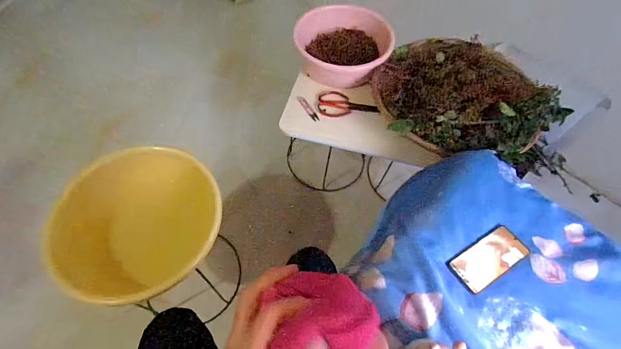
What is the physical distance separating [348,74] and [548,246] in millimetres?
690

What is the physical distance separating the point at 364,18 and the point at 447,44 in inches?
10.92

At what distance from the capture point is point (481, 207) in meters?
0.75

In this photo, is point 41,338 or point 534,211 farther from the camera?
point 41,338

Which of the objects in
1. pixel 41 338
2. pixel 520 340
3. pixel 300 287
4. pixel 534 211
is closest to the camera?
pixel 300 287

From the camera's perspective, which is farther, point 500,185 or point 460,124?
point 460,124

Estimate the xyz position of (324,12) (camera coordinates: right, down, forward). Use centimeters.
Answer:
(4.6, -54.5, 110.3)

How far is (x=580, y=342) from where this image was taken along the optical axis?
61.1 centimetres

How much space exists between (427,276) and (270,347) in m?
0.47

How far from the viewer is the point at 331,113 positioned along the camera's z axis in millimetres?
1053

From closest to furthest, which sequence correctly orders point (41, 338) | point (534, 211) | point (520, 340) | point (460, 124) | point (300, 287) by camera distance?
point (300, 287)
point (520, 340)
point (534, 211)
point (460, 124)
point (41, 338)

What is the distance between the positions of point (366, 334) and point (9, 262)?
4.872 feet

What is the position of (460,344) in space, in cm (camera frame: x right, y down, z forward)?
(23.5, 26.7, 52.7)

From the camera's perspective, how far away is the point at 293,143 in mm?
1433

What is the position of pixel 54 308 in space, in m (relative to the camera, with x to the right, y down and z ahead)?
(-0.859, 0.451, 1.078)

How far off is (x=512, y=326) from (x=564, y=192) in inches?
42.57

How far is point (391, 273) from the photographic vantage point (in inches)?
26.27

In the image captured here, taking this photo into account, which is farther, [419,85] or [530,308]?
[419,85]

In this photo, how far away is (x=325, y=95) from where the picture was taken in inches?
41.07

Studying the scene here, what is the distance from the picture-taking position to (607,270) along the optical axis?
66.1cm

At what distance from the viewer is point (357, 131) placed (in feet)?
4.48

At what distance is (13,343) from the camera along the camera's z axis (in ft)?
3.35

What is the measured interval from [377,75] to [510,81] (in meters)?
0.37
